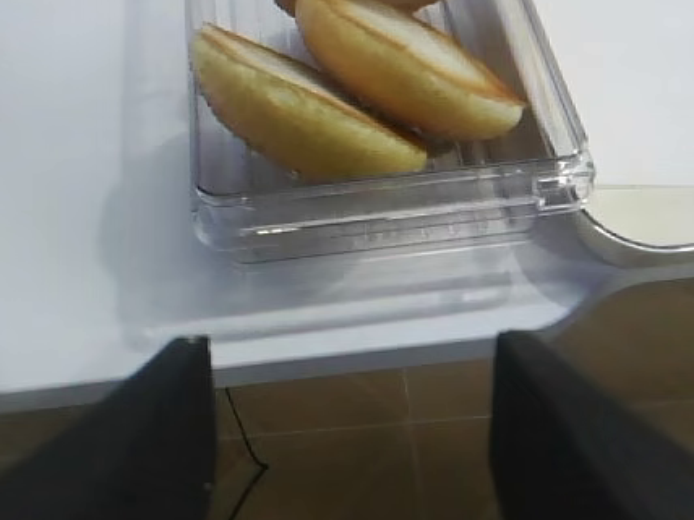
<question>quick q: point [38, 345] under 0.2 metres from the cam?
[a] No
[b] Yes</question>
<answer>a</answer>
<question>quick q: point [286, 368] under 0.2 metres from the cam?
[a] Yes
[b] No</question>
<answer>b</answer>
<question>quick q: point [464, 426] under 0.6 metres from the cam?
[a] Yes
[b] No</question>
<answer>b</answer>
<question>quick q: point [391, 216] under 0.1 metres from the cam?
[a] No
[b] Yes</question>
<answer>a</answer>
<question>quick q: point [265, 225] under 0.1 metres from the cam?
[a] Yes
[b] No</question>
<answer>b</answer>
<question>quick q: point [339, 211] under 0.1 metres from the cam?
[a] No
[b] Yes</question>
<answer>a</answer>
